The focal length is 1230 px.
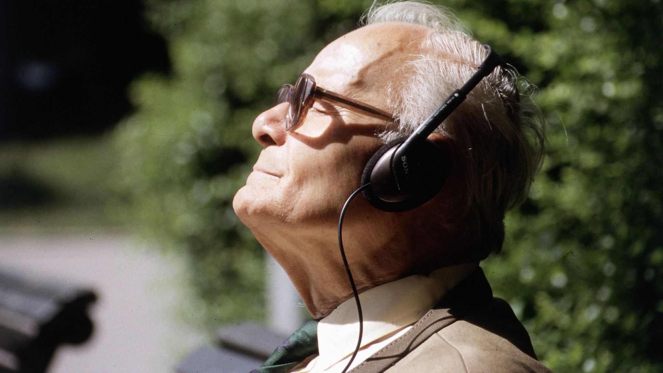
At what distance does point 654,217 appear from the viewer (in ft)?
14.6

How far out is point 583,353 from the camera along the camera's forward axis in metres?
4.59

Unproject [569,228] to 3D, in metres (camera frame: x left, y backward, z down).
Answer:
(-0.98, -5.06, 0.17)

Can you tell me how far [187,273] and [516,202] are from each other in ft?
19.3

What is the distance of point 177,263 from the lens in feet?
31.1

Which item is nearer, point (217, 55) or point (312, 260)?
point (312, 260)

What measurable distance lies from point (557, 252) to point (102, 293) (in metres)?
2.24

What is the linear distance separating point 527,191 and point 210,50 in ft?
19.4

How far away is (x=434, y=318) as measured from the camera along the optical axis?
2973 mm

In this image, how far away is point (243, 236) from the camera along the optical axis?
9.13 m

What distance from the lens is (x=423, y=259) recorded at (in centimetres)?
323

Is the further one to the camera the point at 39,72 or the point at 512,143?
the point at 39,72

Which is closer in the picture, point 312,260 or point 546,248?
point 312,260

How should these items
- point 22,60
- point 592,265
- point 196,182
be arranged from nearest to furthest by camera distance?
1. point 592,265
2. point 196,182
3. point 22,60

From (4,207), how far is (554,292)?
48.5 ft

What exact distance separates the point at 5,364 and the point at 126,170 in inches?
252

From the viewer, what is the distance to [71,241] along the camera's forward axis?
15195mm

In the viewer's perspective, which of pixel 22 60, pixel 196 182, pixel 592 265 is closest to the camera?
pixel 592 265

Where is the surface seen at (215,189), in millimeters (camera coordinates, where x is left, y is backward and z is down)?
(860, -9109, 25)

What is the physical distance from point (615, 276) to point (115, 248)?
376 inches

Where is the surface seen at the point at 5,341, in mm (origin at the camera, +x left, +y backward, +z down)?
(1105, -4184, 525)

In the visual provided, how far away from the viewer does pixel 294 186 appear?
3039mm

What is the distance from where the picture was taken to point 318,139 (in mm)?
3119
